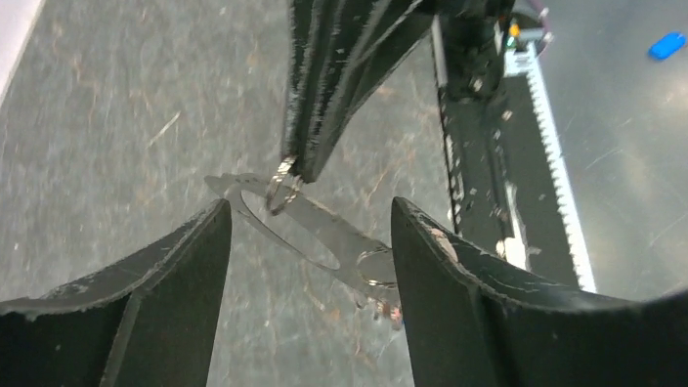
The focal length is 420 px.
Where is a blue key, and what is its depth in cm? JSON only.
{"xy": [666, 47], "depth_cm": 52.1}
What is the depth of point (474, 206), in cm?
48.5
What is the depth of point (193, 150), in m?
0.589
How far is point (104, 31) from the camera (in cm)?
73.5
